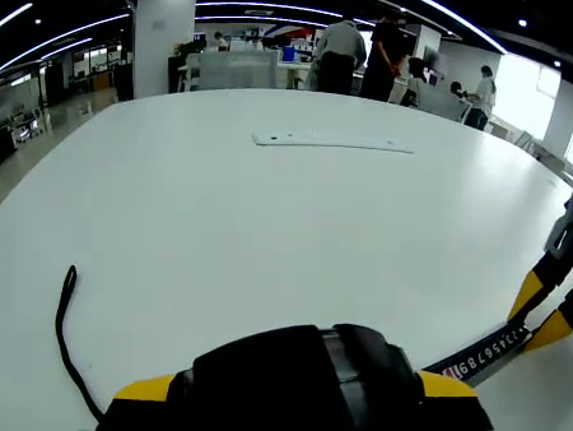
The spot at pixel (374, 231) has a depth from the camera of 0.239 metres.
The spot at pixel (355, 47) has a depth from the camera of 2.241 metres.
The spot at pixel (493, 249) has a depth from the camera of 0.240 metres.
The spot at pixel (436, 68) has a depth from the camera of 3.406 metres.
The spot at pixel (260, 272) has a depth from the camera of 0.186 metres.
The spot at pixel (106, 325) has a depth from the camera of 0.134 metres.
